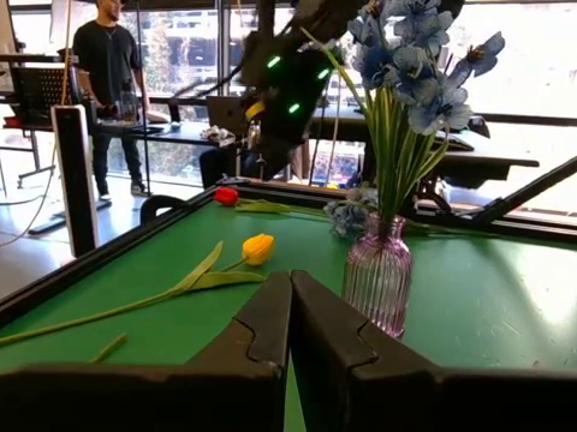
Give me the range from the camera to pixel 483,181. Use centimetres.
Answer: Approximately 113.6 cm
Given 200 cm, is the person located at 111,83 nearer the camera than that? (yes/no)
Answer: No
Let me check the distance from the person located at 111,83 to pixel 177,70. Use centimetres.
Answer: Approximately 85.7 cm
